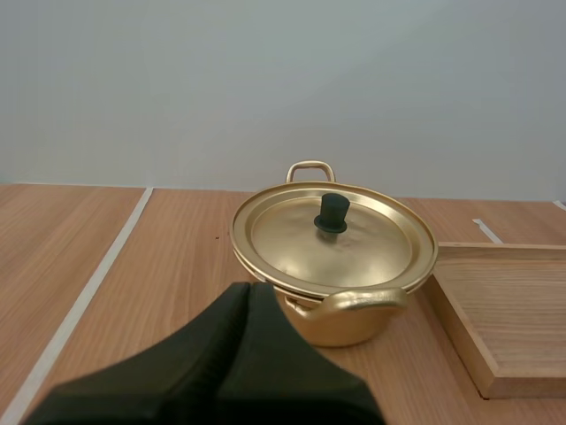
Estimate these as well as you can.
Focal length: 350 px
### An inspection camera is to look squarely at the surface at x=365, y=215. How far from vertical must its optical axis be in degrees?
8

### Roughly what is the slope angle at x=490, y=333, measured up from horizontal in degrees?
0

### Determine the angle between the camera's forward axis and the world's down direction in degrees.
59

